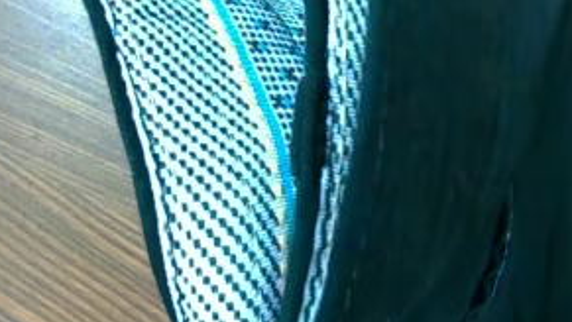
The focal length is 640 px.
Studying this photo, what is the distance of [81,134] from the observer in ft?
1.067

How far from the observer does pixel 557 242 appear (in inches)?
11.95

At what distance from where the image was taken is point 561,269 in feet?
1.002

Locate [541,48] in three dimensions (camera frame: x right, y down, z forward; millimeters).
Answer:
(110, -48, 284)

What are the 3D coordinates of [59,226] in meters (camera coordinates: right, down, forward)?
(-0.121, 0.035, 0.334)

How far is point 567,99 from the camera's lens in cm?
29.3

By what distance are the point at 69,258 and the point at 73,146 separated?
6.1 cm

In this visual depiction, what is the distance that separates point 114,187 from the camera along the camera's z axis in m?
0.329

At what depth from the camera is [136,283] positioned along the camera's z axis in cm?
33.6

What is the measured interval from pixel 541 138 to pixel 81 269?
0.240 meters

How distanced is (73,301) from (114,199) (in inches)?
2.51

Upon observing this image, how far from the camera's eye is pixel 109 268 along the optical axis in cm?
33.6

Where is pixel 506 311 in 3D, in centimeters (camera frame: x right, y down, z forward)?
(10.5, 7.2, 30.4)

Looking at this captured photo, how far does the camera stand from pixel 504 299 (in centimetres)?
30.3

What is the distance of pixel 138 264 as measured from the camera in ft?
1.097
